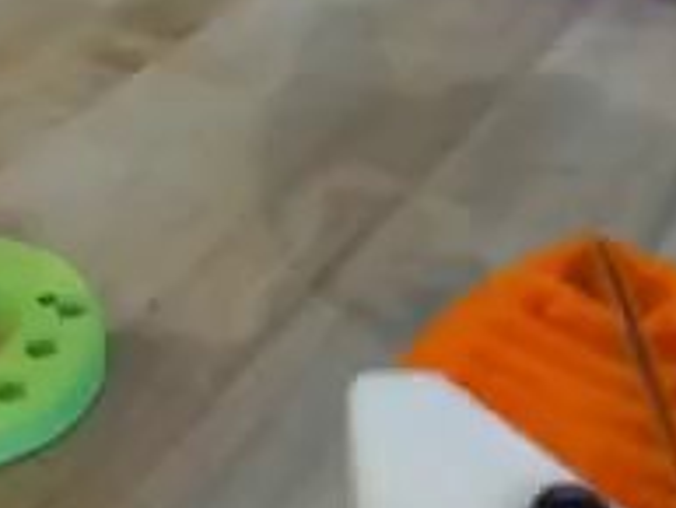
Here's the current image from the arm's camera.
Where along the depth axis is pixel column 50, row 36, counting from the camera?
Relative to the camera, pixel column 50, row 36 sits at a depth of 22.1 in.
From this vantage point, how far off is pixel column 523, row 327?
From the lens, pixel column 523, row 327 is about 5.8 in away.
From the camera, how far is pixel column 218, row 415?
The range from the camera to pixel column 218, row 415 is 15.4 in.
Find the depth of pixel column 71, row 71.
From the lens, pixel column 71, row 71 is about 21.2 in away.
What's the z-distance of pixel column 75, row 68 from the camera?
Pixel column 75, row 68 sits 21.3 in from the camera.
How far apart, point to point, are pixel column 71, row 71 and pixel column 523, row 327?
In the real scene, pixel column 71, row 71 and pixel column 523, row 327 are separated by 16.7 in, point to point.
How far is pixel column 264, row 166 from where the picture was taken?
Seen from the camera, pixel column 264, row 166 lies at a depth of 19.5 in.
